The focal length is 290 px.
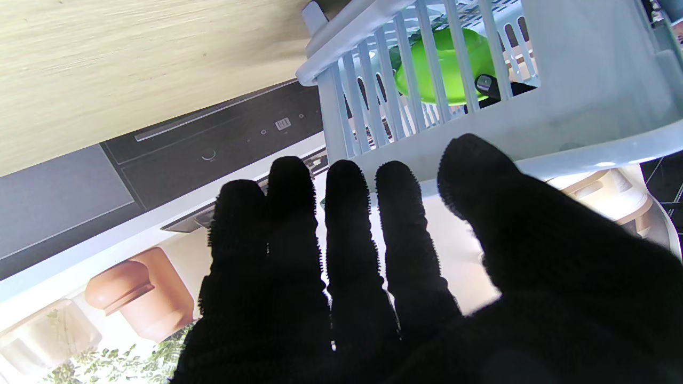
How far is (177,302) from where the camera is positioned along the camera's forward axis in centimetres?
45.7

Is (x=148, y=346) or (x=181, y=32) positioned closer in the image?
(x=181, y=32)

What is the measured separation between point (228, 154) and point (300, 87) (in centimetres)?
18.0

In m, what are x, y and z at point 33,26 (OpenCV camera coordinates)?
(-0.186, -0.096, 0.168)

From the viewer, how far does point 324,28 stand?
0.262 meters

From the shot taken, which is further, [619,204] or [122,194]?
[619,204]

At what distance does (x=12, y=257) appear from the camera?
377 millimetres

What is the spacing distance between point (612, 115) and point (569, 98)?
0.020 metres

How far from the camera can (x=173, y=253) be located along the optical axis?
461 mm

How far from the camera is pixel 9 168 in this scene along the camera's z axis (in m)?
0.343

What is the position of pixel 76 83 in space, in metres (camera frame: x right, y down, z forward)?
(-0.227, -0.089, 0.242)

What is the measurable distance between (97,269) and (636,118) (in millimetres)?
580

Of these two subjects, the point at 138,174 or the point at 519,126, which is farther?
the point at 138,174

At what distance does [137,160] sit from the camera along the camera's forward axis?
442 mm

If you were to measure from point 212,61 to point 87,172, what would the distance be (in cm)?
27.5

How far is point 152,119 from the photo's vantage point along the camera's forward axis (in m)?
0.403

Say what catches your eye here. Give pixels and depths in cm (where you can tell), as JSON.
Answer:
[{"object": "lime-green bowl", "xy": [448, 64]}, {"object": "basket wall", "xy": [560, 79], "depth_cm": 14.7}]

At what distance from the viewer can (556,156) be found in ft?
0.456
